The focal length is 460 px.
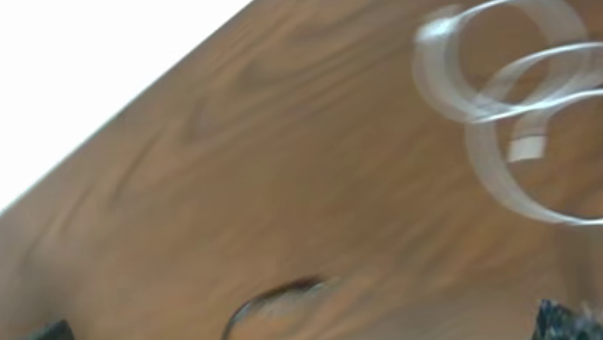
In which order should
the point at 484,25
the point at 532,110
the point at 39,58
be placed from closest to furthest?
the point at 532,110 → the point at 484,25 → the point at 39,58

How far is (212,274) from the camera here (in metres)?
0.47

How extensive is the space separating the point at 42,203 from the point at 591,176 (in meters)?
0.65

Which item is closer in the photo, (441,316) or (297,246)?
(441,316)

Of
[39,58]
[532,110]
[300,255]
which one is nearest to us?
[532,110]

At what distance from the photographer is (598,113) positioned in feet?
1.11

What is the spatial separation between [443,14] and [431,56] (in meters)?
0.04

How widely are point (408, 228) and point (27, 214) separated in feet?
1.79

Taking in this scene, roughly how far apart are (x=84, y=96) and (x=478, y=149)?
441mm

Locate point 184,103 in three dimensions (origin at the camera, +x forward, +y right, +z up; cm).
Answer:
(53.0, -13.6, 7.7)

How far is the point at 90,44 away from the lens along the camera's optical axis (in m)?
0.47

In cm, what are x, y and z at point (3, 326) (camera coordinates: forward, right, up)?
(62.7, -42.6, -22.4)

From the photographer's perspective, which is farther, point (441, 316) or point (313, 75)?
point (313, 75)

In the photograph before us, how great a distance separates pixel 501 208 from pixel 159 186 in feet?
1.20

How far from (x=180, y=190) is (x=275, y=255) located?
0.14 metres

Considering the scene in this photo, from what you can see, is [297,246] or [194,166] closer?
[297,246]

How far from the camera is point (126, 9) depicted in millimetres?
456

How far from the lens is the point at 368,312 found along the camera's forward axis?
39.2 centimetres

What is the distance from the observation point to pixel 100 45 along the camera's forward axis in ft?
1.58

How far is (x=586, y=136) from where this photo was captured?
1.112 ft

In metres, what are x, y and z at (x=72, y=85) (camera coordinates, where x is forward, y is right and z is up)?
(0.515, -0.261, 0.096)

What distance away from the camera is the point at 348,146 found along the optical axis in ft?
1.40

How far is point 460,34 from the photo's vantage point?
0.40 metres
